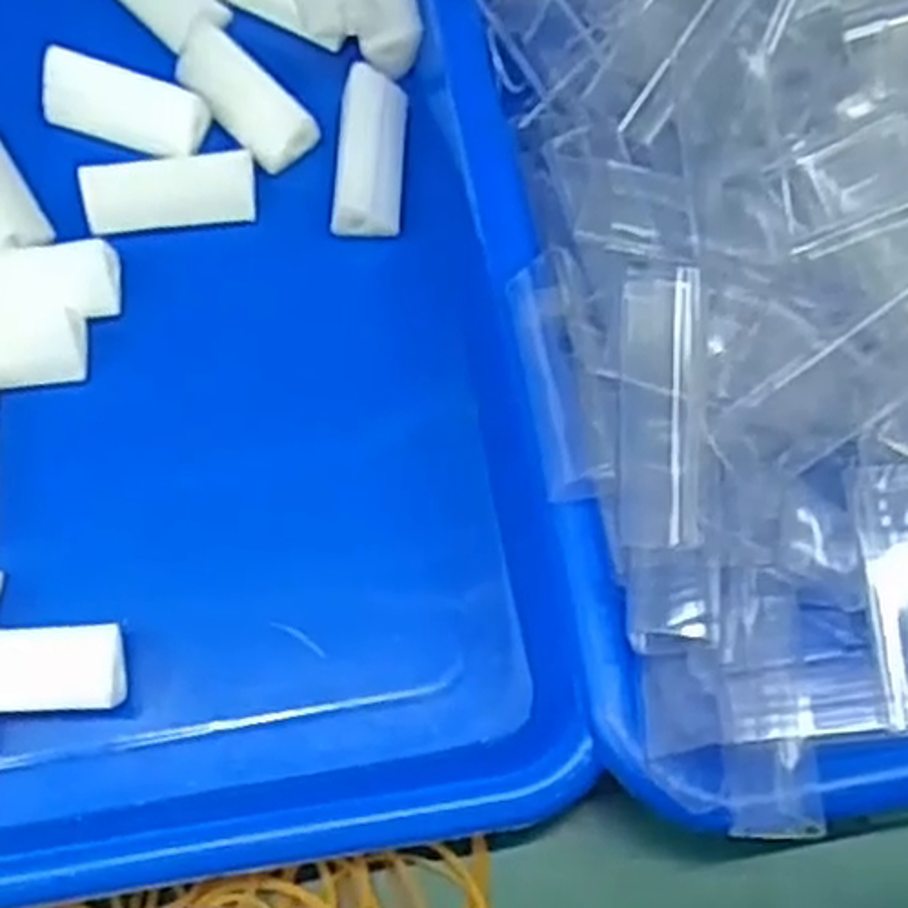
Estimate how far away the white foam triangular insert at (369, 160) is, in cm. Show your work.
Edges: (371, 66), (361, 237)
Physical size: about 4.7 cm
Size in pixels = sqrt((371 - 361)^2 + (237 - 66)^2) = 171 px
Focal length: about 1200 px
Distance from the camera = focal length * physical size / size in pixels = 1200 * 4.7 / 171 = 33.0 cm
